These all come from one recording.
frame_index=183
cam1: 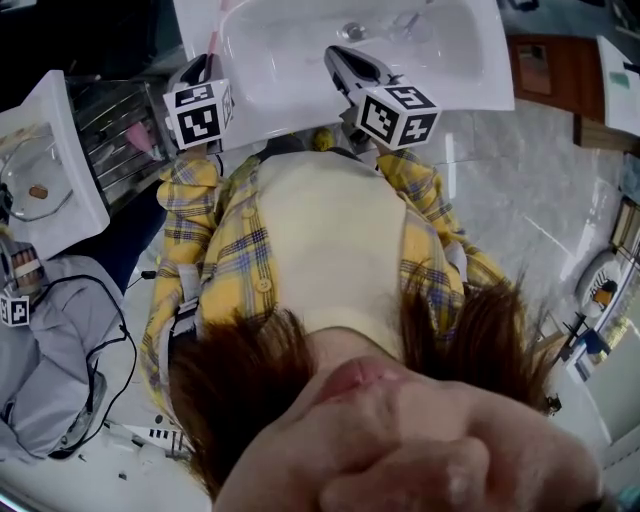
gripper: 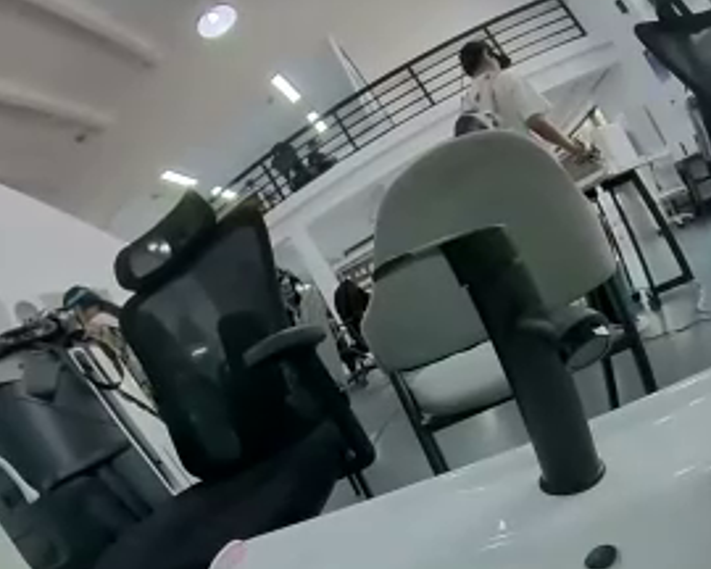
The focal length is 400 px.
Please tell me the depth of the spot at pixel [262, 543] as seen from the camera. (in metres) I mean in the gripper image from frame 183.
0.352

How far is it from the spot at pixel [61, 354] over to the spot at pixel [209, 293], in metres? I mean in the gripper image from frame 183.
0.499

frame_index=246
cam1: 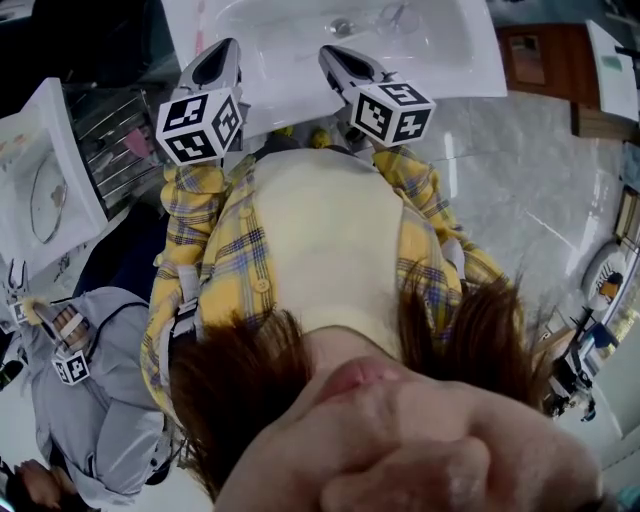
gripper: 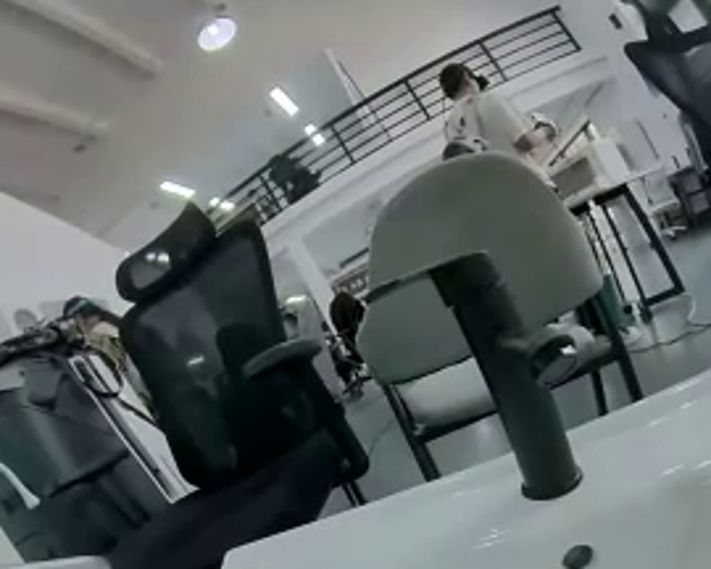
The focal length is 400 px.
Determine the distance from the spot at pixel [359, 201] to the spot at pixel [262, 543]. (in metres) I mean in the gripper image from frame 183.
5.932

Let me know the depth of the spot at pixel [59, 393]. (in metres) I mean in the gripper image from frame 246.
0.896

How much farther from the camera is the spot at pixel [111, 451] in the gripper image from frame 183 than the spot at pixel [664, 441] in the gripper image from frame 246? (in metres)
0.521

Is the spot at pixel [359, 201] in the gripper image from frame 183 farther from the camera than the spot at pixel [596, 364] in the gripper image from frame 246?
yes

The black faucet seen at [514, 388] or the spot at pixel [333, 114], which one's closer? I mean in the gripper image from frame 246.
black faucet seen at [514, 388]

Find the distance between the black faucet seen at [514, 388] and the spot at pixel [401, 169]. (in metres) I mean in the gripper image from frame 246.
5.975

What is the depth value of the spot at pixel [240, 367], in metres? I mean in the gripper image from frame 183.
0.917

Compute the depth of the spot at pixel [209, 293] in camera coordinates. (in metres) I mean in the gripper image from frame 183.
0.984

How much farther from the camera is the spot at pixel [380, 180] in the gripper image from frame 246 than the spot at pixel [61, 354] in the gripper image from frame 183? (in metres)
5.000

